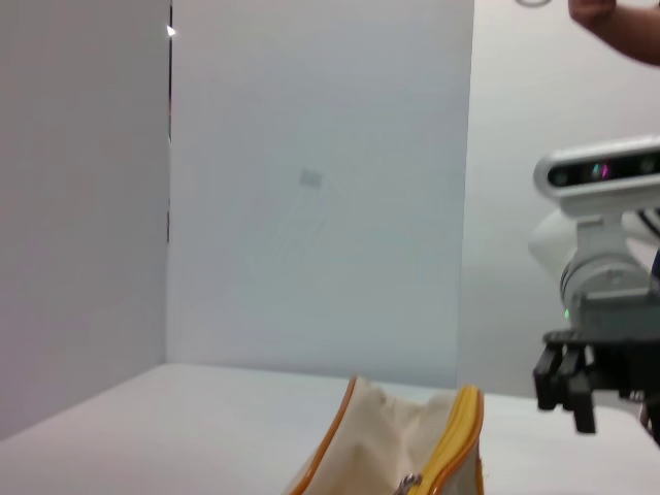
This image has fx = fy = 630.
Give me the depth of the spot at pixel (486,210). around 5.6 ft
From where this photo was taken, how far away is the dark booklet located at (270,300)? There isn't a dark booklet in this view.
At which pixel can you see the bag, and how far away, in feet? (382,438), 1.1 ft
